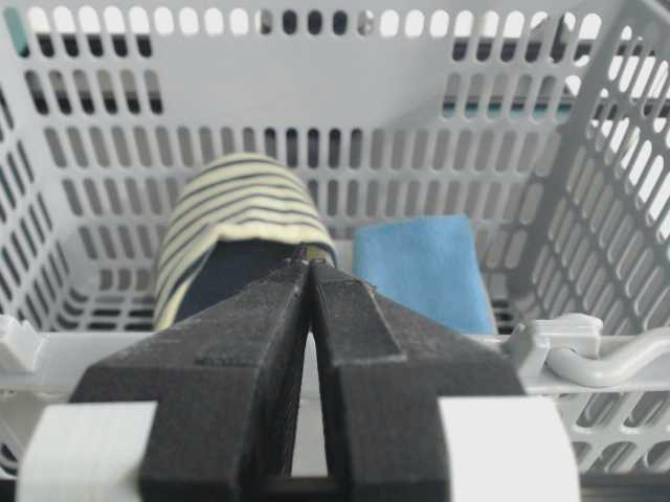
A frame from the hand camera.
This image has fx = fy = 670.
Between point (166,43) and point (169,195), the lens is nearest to point (166,43).
